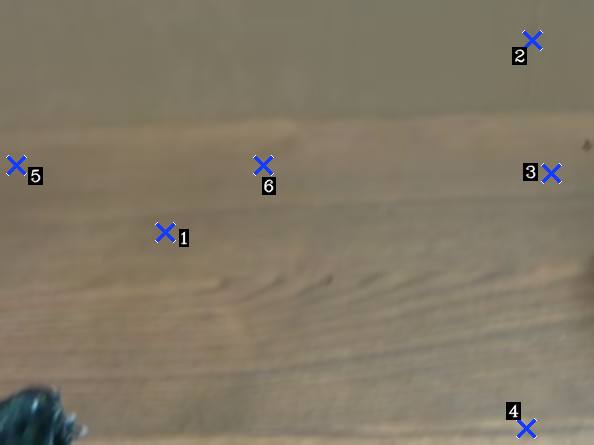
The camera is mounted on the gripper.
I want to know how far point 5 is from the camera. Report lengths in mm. approx. 581 mm
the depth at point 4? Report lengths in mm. approx. 288 mm
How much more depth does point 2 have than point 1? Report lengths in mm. approx. 96 mm
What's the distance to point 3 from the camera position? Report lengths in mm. approx. 484 mm
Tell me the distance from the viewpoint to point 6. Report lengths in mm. approx. 540 mm
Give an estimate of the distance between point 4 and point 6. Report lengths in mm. approx. 319 mm
